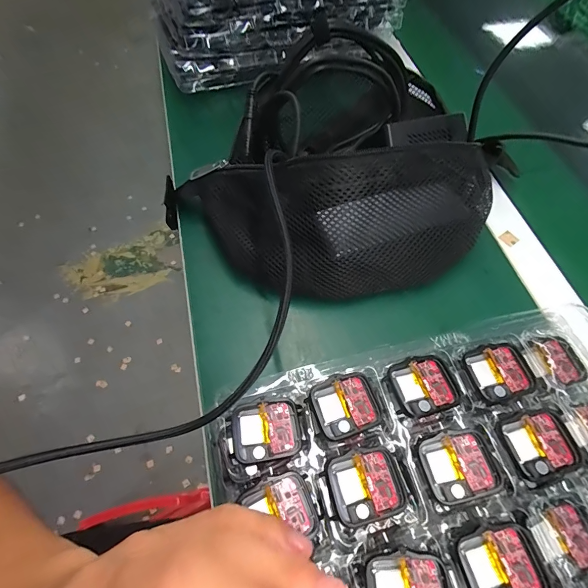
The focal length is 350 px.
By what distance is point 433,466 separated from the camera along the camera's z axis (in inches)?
8.56

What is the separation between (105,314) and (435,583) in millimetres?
1071

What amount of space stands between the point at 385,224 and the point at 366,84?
8.51 inches

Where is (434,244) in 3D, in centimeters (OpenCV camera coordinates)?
(11.8, -4.2, 29.5)

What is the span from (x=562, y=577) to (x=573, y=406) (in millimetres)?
102

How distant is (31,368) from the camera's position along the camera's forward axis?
97.1cm

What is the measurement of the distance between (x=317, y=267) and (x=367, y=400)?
4.21 inches

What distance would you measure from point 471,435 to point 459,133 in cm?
24.0

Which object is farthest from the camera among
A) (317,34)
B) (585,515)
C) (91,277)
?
(91,277)

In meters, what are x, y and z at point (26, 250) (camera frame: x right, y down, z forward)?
(-1.091, -0.178, 1.424)

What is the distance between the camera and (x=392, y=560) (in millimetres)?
192

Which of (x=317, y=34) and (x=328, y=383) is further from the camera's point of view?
(x=317, y=34)

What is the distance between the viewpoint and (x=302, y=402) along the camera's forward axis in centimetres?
23.6

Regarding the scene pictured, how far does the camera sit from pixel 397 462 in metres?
0.218

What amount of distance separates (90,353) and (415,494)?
3.300ft

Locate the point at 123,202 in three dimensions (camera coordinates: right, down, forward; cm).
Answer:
(-60.5, -32.3, 123.8)

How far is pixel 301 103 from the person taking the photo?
1.181 ft

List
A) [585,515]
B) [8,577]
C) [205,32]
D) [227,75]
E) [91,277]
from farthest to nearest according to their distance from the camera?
[91,277]
[227,75]
[205,32]
[585,515]
[8,577]

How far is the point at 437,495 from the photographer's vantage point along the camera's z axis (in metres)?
0.209

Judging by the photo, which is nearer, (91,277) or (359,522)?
(359,522)

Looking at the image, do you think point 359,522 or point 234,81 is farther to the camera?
point 234,81

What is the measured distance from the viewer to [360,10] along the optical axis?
1.390ft

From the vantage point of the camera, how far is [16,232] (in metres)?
1.358
